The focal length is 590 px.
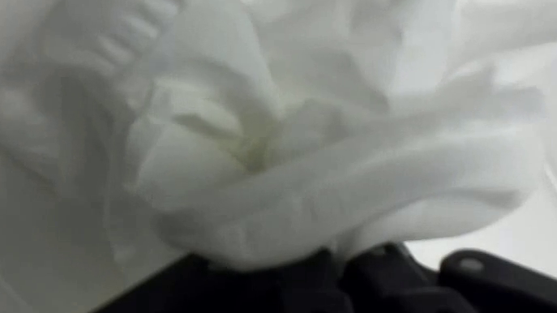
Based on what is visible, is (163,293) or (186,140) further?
(186,140)

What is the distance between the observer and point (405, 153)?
124 mm

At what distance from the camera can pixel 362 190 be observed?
123 mm

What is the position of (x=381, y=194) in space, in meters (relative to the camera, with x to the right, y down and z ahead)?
(0.020, 0.008, 0.124)

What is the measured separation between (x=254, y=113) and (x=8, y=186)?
3.77 inches

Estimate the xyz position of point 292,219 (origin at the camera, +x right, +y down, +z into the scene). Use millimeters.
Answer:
(2, 13, 122)

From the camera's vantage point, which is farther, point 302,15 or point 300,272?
point 302,15

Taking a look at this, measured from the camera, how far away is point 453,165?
5.00 inches

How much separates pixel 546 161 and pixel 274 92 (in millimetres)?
158

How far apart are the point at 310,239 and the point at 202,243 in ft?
0.07

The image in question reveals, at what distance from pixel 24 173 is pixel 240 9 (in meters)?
0.09

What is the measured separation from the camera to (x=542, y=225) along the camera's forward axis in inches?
10.29

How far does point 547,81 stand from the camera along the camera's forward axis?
249 mm

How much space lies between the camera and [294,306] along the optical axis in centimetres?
10.1

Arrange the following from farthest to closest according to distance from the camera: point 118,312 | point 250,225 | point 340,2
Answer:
1. point 340,2
2. point 250,225
3. point 118,312

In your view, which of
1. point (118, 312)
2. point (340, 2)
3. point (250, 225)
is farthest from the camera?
point (340, 2)

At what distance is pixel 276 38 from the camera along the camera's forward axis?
0.473 ft

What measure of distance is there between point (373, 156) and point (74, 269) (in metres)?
0.12

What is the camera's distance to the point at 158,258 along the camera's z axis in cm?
15.2

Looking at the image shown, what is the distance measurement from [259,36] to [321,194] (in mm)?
45

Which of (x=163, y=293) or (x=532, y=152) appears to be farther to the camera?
(x=532, y=152)

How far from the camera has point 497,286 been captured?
12.0 cm

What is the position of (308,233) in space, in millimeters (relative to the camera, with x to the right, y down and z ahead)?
(6, 16, 122)
